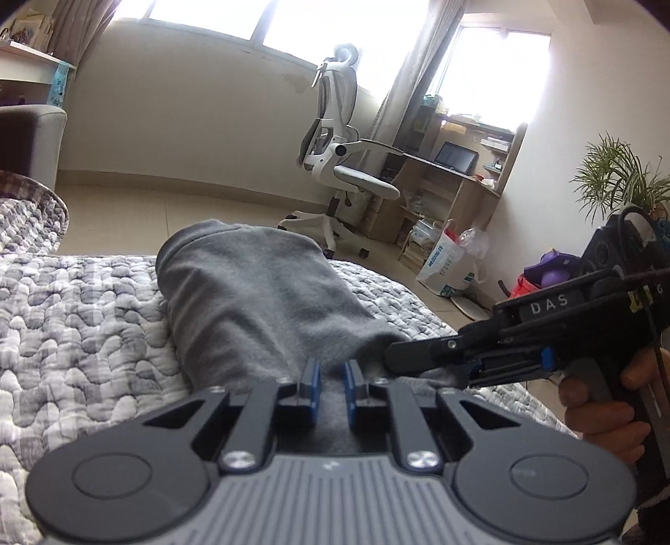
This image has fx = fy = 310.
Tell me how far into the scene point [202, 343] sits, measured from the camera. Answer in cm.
14.9 cm
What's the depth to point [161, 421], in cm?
7.4 cm
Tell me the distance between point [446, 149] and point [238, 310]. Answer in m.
2.488 m
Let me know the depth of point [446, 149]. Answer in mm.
2145 mm
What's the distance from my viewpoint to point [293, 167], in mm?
2107 mm
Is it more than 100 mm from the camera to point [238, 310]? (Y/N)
Y
